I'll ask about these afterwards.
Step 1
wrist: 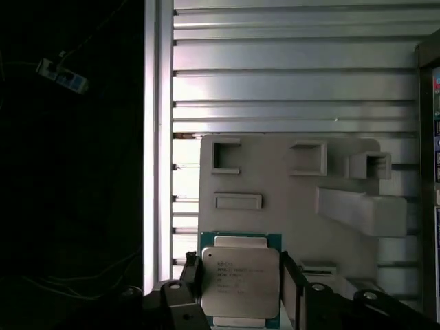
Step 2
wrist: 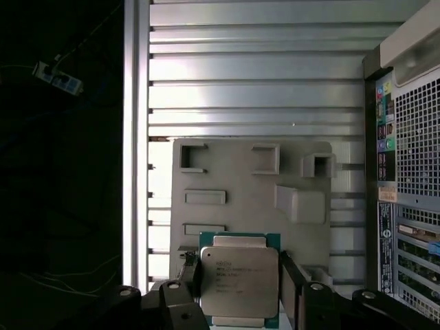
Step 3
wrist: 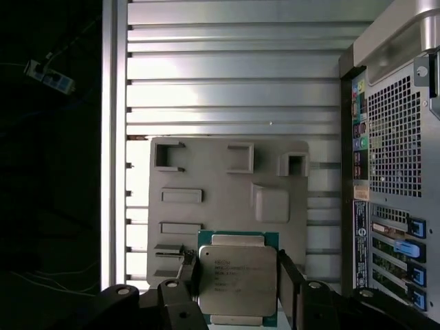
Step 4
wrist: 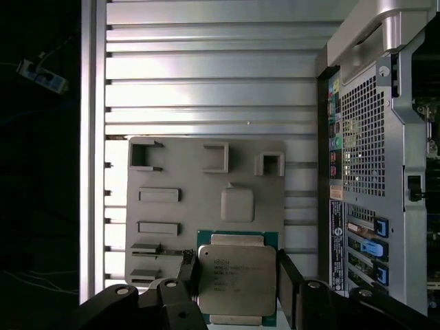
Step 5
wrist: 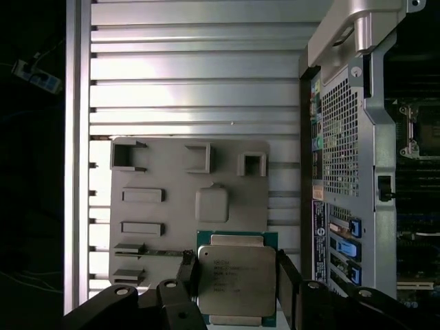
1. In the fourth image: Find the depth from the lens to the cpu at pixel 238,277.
14.9 centimeters
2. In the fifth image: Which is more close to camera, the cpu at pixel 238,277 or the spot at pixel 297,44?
the cpu at pixel 238,277
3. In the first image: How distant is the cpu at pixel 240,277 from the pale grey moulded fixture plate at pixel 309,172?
17.9 centimeters
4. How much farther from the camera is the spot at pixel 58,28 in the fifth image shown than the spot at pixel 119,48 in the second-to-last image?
82.8 centimeters
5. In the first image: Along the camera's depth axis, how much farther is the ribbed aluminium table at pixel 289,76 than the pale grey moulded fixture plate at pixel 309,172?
4.5 centimeters
